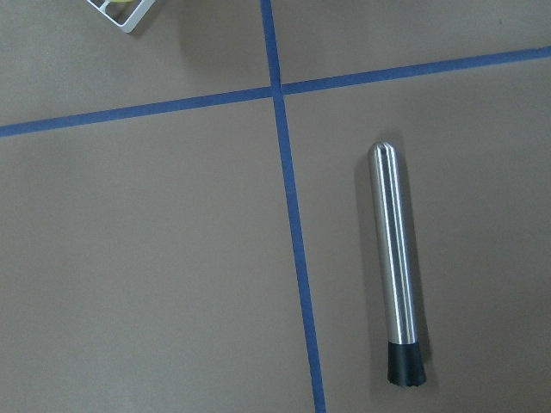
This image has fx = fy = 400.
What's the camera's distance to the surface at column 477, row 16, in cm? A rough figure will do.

Roughly 36 cm

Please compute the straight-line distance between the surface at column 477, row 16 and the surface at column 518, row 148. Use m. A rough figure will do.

Roughly 0.12 m

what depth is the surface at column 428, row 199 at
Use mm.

Roughly 360 mm

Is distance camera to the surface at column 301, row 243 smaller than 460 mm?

Yes

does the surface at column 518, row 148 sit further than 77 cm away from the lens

No

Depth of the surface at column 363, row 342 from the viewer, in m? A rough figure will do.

Roughly 0.36 m

